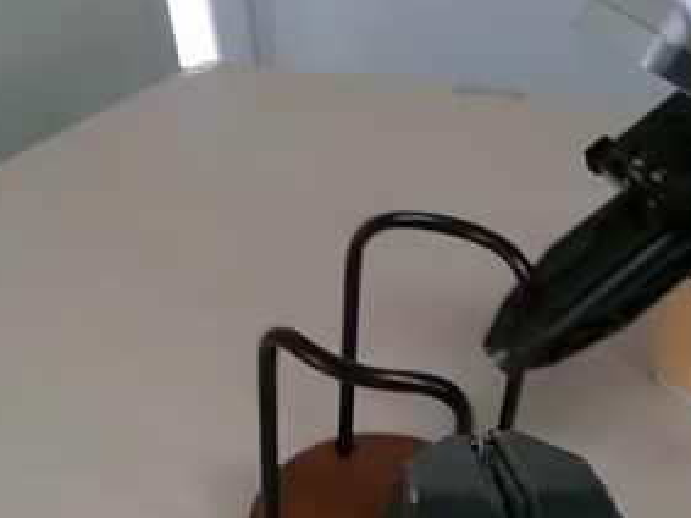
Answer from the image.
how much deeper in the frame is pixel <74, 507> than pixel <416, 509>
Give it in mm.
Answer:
327 millimetres
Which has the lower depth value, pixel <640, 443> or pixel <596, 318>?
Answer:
Pixel <596, 318>
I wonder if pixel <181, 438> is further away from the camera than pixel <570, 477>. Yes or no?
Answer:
Yes
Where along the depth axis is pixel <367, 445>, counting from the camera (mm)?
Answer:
410 millimetres
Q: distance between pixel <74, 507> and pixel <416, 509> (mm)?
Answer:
358 millimetres
